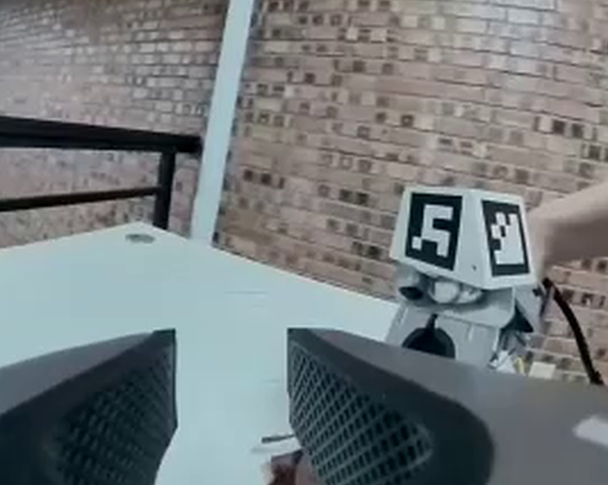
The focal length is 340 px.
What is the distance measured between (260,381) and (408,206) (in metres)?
0.241

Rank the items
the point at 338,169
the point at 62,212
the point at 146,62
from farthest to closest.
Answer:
1. the point at 62,212
2. the point at 146,62
3. the point at 338,169

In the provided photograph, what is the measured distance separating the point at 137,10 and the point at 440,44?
1.493 metres

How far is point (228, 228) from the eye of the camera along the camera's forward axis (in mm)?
1466

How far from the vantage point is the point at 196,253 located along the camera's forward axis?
0.685 m

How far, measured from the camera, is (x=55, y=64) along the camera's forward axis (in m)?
1.640

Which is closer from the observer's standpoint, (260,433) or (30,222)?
(260,433)

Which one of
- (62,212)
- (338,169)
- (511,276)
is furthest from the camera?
(62,212)

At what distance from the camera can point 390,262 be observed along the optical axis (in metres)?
1.292

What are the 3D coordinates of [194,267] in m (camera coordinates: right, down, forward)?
(-0.198, 0.051, 0.620)

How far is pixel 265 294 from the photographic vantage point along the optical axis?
578mm

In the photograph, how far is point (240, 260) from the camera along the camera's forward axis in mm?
700

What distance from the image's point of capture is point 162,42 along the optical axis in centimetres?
138.5

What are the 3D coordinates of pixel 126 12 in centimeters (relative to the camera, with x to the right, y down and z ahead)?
(-93.0, -122.1, 140.9)

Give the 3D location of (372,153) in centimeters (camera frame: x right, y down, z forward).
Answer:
(25.4, -31.4, 123.1)

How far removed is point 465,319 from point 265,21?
138.8 centimetres

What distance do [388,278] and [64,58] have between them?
7.236 feet

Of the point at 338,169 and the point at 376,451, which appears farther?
the point at 338,169

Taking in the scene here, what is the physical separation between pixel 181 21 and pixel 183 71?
0.261m

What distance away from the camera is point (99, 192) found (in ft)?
3.271

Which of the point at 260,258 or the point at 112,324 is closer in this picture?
the point at 112,324

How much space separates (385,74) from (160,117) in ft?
3.430

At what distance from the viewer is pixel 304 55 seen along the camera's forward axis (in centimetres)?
121.9
